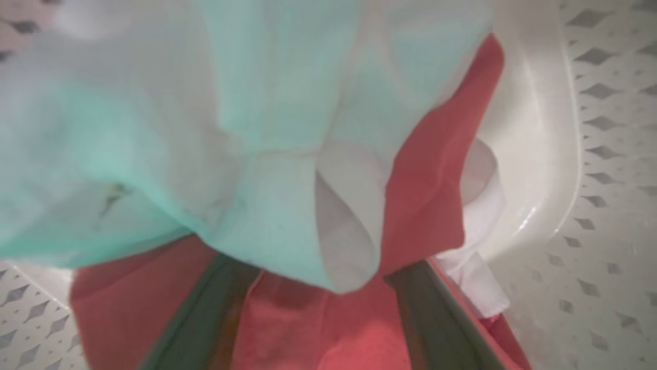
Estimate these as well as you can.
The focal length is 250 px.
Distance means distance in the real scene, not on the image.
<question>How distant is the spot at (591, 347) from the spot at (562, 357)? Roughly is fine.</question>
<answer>About 22 mm.</answer>
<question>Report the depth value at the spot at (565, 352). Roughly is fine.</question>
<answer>About 173 mm.</answer>
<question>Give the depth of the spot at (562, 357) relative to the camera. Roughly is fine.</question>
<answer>About 174 mm.</answer>
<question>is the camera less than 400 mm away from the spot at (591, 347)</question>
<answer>Yes.</answer>
